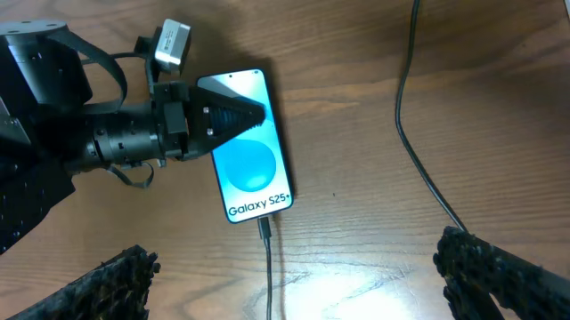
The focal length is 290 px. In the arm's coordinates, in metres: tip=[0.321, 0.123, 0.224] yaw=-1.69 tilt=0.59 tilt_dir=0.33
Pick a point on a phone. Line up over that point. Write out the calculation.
Phone: pixel (252, 172)
Spot straight below the gripper: (341, 210)
Error right in the image: about -0.090 m
Error up in the image: about 0.040 m
Image right, in the arm's axes = (cos(yaw), sin(yaw)) = (cos(-1.69), sin(-1.69)) = (-0.119, -0.993)
Image up, in the arm's axes = (-sin(yaw), cos(yaw)) = (0.993, -0.119)
Move = error right * image right + error up * image up = -0.090 * (-0.119, -0.993) + 0.040 * (0.993, -0.119) = (0.050, 0.085) m
New position = tip + move = (0.321, 0.123) + (0.050, 0.085) = (0.371, 0.208) m
Length of the move = sqrt(0.050^2 + 0.085^2) = 0.099 m
Lined up already (within 0.02 m)? 0.099 >= 0.02, so no
